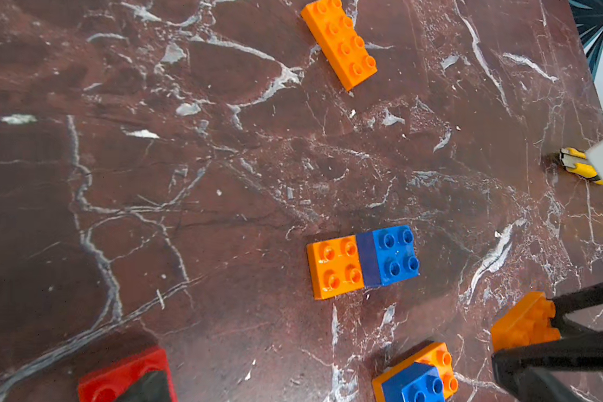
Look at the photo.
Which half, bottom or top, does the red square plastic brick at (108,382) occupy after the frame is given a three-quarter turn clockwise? bottom
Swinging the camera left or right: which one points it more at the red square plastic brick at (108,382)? left
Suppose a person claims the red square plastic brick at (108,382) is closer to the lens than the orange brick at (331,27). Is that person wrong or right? right
